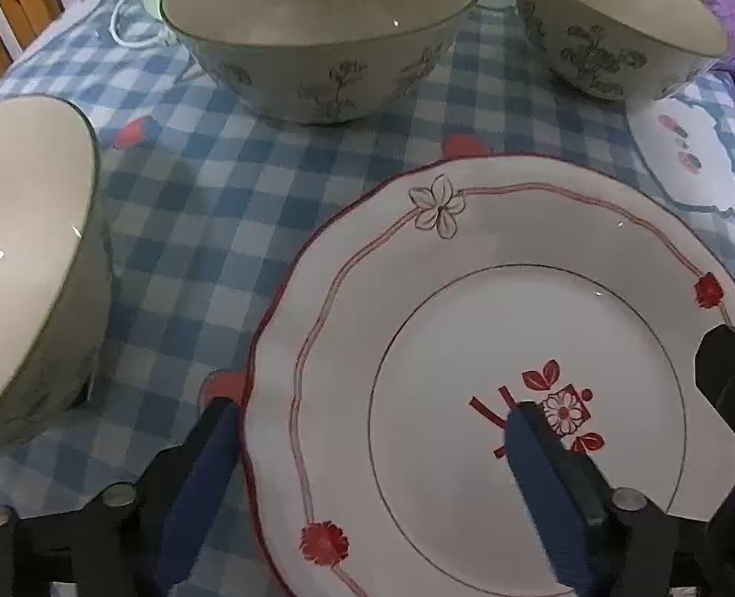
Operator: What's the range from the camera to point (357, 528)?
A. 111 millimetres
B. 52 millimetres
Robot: A. 111 millimetres
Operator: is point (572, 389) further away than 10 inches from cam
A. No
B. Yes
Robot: A. No
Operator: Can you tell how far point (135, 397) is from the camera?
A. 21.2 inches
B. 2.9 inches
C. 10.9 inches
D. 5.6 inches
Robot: D. 5.6 inches
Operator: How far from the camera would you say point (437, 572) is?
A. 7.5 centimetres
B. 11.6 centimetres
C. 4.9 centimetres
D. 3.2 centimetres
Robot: B. 11.6 centimetres
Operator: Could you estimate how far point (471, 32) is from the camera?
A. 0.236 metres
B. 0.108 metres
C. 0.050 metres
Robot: A. 0.236 metres
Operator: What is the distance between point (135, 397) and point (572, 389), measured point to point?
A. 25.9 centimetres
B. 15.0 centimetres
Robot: B. 15.0 centimetres
